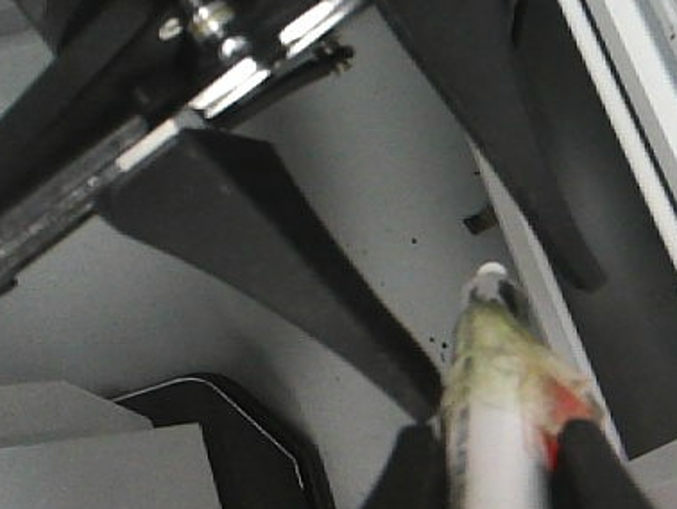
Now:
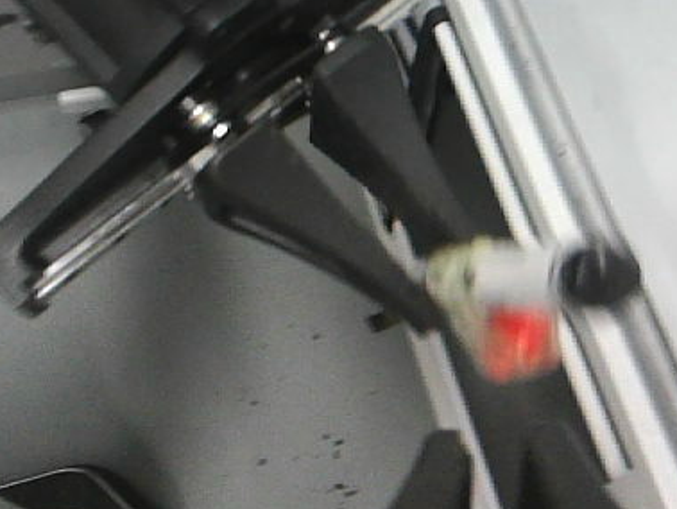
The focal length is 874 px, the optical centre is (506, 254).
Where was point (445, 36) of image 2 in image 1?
out of view
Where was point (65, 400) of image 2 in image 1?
[179, 311]
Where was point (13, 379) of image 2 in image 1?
[129, 293]
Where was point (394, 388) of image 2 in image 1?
hidden
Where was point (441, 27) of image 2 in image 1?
out of view
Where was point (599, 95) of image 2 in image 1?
out of view
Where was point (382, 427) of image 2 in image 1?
hidden
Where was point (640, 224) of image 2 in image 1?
out of view
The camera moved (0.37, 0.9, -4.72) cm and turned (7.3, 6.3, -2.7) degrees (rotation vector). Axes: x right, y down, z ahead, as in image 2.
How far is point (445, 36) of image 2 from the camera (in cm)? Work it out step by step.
Match in image 1: out of view, so can't triangulate
Depth by eye ~ 55.2 cm
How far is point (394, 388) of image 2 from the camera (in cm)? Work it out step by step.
Match in image 1: hidden, so can't triangulate
Depth by eye ~ 126.3 cm
